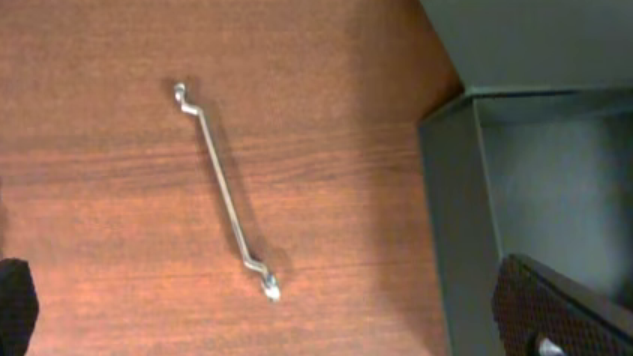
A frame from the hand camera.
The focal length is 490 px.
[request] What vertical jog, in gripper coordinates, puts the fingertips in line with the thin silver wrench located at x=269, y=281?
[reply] Down: 7in
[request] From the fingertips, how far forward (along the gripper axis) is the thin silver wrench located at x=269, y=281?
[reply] Approximately 7in
